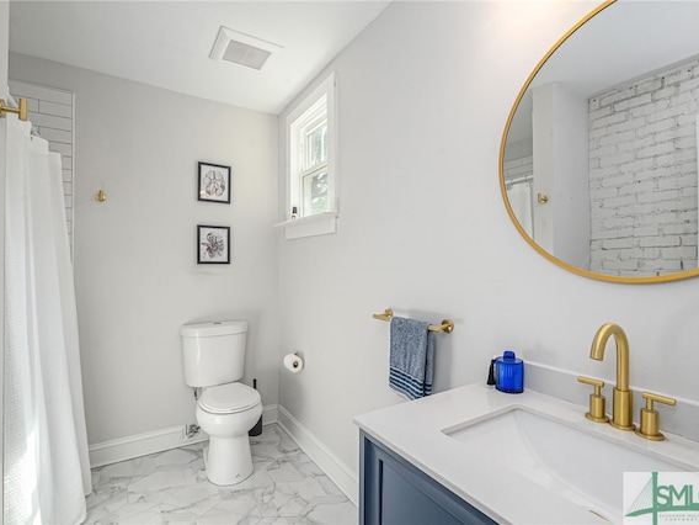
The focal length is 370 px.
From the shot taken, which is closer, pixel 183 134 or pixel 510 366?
pixel 510 366

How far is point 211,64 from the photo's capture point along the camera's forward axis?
7.28 feet

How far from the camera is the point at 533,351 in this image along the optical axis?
1.09 metres

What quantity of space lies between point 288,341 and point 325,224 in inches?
39.3

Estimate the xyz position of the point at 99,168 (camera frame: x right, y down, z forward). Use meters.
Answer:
(-1.55, -0.58, 2.31)

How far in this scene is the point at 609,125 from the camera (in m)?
0.93

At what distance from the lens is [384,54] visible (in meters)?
1.74

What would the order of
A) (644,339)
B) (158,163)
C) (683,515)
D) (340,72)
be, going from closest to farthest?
1. (683,515)
2. (644,339)
3. (340,72)
4. (158,163)

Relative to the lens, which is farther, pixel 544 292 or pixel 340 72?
pixel 340 72

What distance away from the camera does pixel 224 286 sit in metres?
2.69

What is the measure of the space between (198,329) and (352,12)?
1.99 metres

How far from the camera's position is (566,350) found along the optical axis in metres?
1.01

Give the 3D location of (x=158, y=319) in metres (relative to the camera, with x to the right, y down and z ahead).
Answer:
(-1.27, 0.38, 2.48)

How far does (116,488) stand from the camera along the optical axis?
2.05 meters

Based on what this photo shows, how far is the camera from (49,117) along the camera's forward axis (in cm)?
218

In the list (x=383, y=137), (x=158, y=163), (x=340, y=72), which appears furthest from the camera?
(x=158, y=163)

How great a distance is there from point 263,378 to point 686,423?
2523mm

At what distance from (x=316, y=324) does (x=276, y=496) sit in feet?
3.06

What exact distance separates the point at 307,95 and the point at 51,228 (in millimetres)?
1606

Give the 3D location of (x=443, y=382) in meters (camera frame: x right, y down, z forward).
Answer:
(0.36, 0.46, 1.40)

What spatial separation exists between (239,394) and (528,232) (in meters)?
1.85

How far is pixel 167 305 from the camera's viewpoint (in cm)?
251

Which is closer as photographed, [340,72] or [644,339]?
[644,339]
